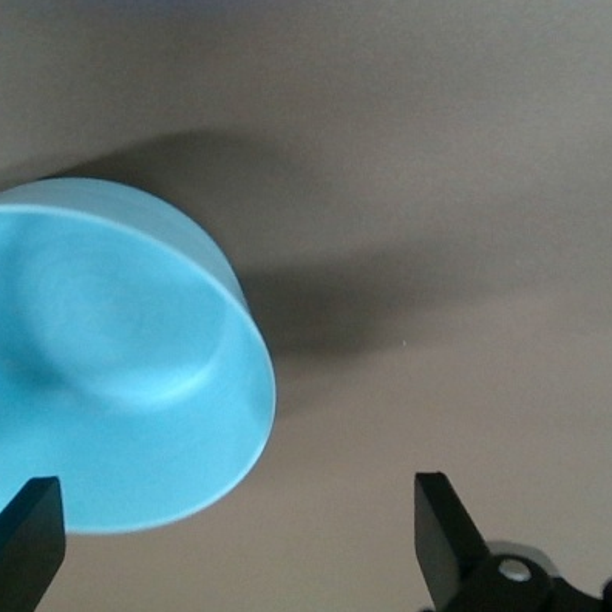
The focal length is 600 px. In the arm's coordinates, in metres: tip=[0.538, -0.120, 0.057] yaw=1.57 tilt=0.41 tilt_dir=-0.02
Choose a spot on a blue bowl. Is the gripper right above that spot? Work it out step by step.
Blue bowl: pixel (61, 328)
Going straight down, the gripper lands at: (244, 397)
Gap right in the image ≈ -0.067 m
Gap up in the image ≈ 0.007 m
Image right, in the arm's axes = (cos(yaw), sin(yaw)) = (cos(1.57), sin(1.57)) = (0.001, 1.000)
Image up, in the arm's axes = (-sin(yaw), cos(yaw)) = (-1.000, 0.001)
Move = gap right · image right + gap up · image up = -0.067 · (0.001, 1.000) + 0.007 · (-1.000, 0.001) = (-0.007, -0.067) m
New position = tip + move = (0.538, -0.120) + (-0.007, -0.067) = (0.531, -0.187) m
Distance to move = √((-0.007)² + (-0.067)²) = 0.067 m
Lined up (within 0.02 m)? 0.067 ≥ 0.02, so no
